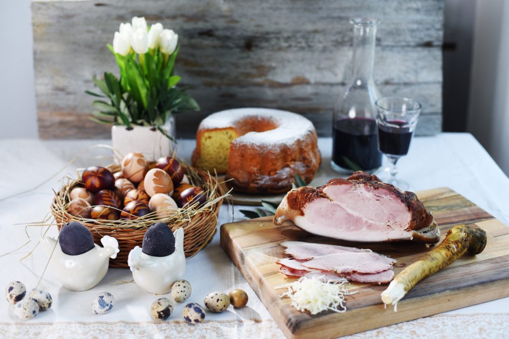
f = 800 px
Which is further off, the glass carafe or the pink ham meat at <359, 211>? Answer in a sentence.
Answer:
It's the glass carafe.
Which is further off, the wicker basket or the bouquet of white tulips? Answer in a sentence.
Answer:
It's the bouquet of white tulips.
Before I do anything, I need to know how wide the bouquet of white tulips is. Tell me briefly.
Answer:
Roughly 0.20 meters.
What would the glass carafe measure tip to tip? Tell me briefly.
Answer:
Looks like 0.30 meters.
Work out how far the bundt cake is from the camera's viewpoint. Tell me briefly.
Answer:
Looks like 1.45 meters.
